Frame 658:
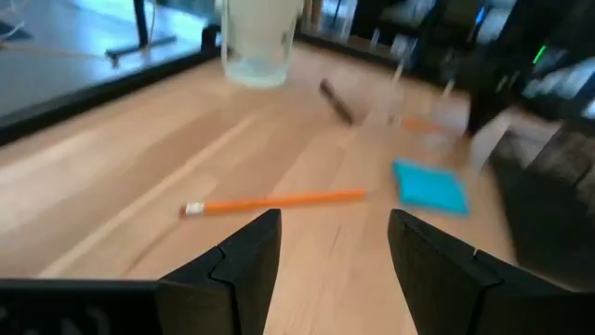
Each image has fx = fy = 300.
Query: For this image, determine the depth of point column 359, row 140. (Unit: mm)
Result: 413 millimeters from the camera.
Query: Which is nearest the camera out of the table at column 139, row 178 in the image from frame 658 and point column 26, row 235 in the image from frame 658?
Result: Point column 26, row 235 in the image from frame 658, by the look of it.
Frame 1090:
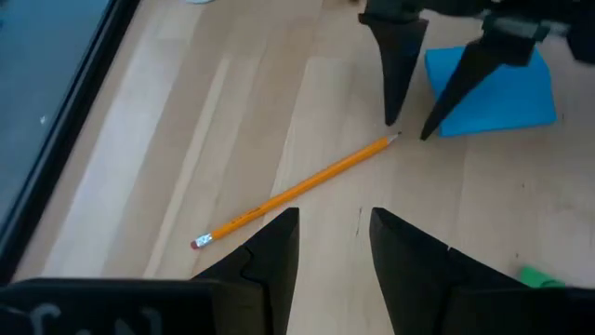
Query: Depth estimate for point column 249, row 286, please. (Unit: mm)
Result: Around 57 millimeters.
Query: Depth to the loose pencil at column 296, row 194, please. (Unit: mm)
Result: It's 243 millimeters away.
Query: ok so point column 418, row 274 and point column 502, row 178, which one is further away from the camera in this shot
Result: Point column 502, row 178 sits farther back.
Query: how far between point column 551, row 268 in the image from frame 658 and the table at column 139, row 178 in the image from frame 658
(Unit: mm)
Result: The distance is about 392 millimeters.
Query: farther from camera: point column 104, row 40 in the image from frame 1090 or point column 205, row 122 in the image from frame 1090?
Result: point column 104, row 40 in the image from frame 1090
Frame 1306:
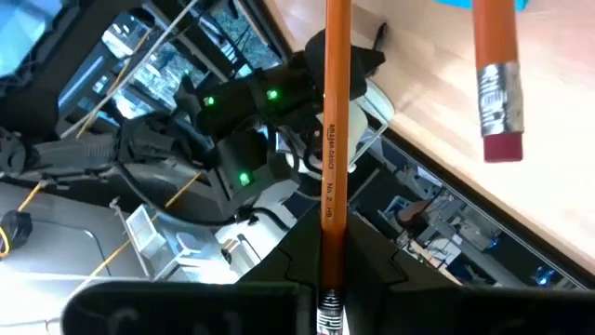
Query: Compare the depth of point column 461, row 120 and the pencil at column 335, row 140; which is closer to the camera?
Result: The pencil at column 335, row 140 is closest.
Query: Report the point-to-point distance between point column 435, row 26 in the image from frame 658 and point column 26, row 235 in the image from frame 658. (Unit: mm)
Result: approx 686 millimeters
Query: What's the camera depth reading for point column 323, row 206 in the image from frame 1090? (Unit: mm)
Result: 236 millimeters.
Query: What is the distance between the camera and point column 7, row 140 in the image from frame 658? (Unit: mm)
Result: Depth: 284 millimeters.
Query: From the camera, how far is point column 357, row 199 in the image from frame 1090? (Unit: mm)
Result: The camera is 231 millimeters from point column 357, row 199 in the image from frame 1090.
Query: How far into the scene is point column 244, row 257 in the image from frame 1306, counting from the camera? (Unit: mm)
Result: 3959 millimeters or so.
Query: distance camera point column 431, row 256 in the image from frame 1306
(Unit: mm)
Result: 2892 millimeters.
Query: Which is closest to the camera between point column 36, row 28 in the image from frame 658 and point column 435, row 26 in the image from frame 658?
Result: Point column 435, row 26 in the image from frame 658, it seems.
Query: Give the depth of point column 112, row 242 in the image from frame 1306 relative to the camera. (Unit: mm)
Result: Approximately 3257 millimeters.
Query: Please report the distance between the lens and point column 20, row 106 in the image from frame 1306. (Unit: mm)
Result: 368 millimeters, roughly.
